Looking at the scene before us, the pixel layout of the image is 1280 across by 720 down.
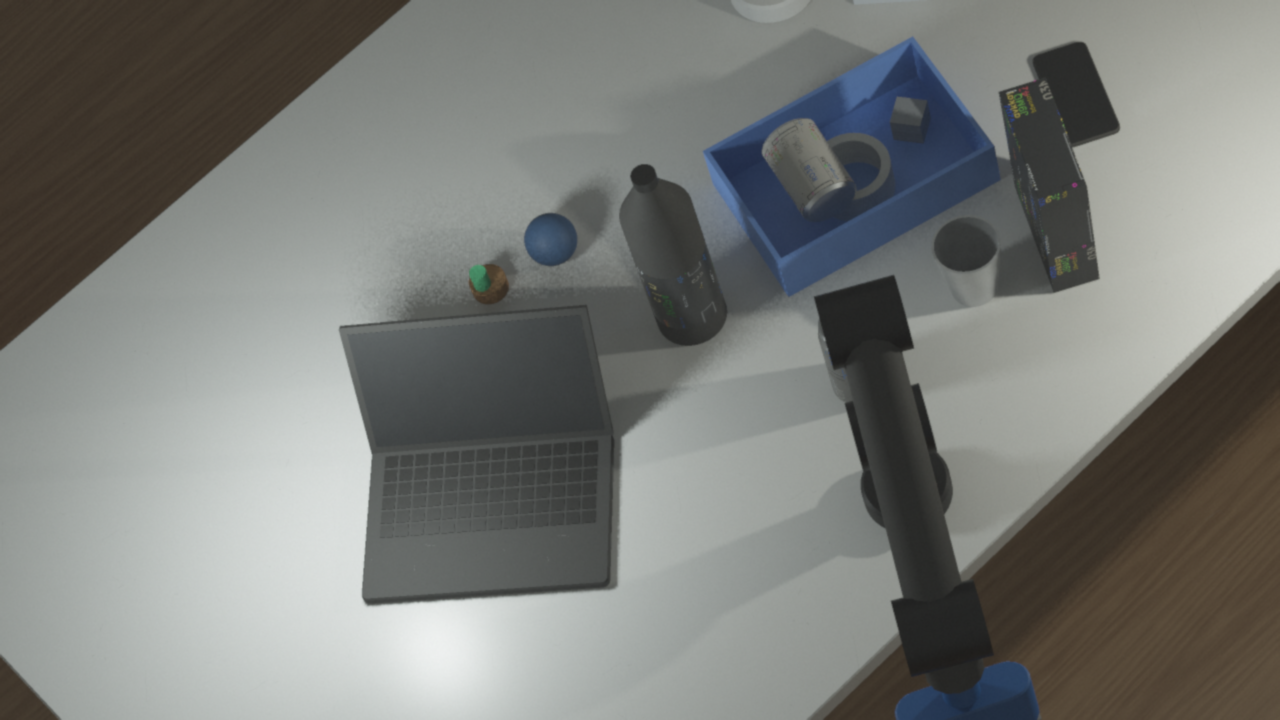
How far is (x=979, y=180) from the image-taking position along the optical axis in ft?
12.739

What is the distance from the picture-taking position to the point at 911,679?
14.769ft

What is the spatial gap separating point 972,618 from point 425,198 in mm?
1163

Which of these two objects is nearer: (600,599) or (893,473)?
(893,473)

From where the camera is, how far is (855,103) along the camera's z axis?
3987mm

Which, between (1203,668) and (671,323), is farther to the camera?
(1203,668)

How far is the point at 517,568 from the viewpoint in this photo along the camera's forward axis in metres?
3.747

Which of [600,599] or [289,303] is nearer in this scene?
[600,599]

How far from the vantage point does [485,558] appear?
3.762 m

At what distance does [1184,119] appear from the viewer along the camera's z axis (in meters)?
3.897

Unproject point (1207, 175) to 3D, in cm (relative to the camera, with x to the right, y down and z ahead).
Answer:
(68.7, -22.3, 385.0)

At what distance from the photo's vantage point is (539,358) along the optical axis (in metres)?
3.761

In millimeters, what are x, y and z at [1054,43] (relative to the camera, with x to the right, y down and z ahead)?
(521, -397, 3992)

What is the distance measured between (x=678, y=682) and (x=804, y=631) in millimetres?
156

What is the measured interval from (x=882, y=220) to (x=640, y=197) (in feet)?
1.170

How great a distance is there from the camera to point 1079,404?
12.221 feet

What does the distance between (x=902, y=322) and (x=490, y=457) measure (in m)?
0.746
